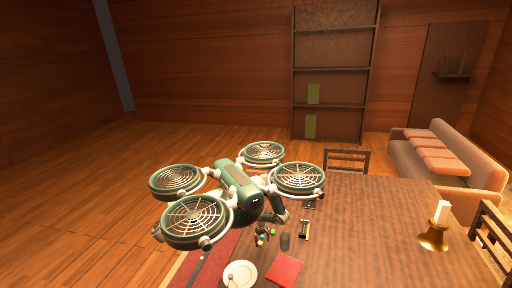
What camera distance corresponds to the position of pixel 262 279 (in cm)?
150.4

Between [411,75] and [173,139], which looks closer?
[411,75]

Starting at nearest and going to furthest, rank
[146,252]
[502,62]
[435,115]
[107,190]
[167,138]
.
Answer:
[146,252], [107,190], [502,62], [435,115], [167,138]

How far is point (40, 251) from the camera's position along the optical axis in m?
2.801

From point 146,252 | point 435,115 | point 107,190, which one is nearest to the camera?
point 146,252

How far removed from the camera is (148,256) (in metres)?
2.656

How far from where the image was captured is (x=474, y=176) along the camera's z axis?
284.1 cm

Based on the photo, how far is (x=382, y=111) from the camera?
5.269 metres

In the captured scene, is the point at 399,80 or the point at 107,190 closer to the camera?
the point at 107,190

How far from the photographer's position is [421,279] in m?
1.449

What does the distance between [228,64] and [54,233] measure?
4500 millimetres

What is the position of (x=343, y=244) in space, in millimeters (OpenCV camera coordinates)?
(625, 717, 1716)

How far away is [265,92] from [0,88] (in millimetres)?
5363

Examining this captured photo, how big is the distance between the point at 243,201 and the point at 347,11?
14.440 ft

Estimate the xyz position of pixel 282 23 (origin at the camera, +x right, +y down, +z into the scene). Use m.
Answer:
(0.561, -2.550, 5.089)

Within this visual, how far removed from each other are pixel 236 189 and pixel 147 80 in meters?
6.522

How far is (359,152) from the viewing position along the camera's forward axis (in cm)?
258.6

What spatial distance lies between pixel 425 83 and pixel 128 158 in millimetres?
6114

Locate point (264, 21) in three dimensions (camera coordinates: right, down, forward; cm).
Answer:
(18.3, -263.2, 516.7)

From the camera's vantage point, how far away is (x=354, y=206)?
81.83 inches

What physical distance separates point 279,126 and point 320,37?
230.4cm

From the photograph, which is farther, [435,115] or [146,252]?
[435,115]

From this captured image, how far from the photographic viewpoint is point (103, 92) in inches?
272.29
